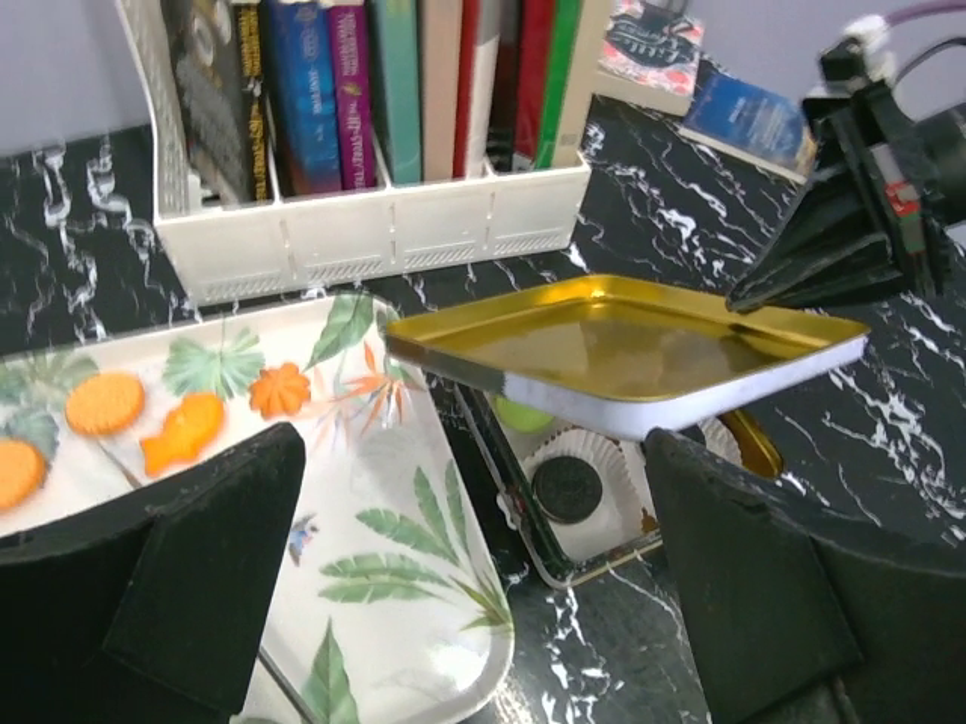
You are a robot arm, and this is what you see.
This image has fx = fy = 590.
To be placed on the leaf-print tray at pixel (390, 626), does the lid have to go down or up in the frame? down
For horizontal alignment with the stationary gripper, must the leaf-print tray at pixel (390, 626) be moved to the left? no
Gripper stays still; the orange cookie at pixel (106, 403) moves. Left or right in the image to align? right
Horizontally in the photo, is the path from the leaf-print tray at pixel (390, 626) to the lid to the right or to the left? right
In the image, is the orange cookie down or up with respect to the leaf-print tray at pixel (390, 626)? up
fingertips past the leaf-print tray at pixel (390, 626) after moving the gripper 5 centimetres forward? yes
